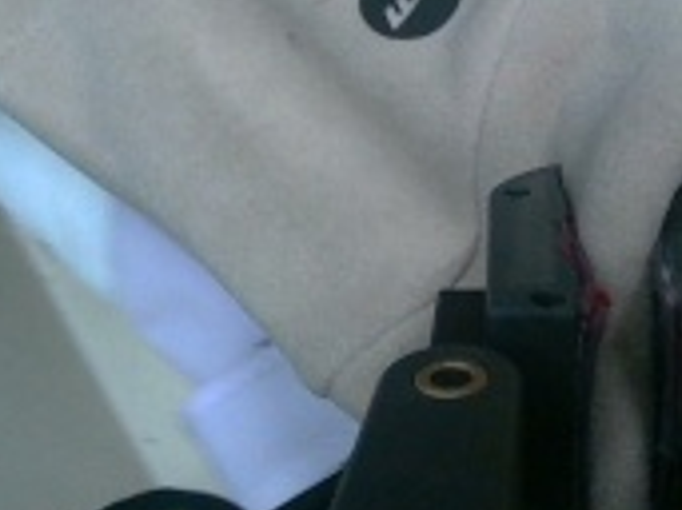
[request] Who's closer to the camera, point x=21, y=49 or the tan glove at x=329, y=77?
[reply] The tan glove at x=329, y=77 is closer to the camera.
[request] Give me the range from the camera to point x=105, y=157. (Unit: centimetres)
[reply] 15.3 centimetres, roughly.
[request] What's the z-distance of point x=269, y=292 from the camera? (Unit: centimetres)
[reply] Maybe 13.1 centimetres.
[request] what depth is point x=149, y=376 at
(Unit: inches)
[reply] About 9.6 inches.
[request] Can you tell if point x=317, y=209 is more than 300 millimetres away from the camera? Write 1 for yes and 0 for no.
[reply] 0
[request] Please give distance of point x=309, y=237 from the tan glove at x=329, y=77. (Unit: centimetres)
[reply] They're about 2.5 centimetres apart.
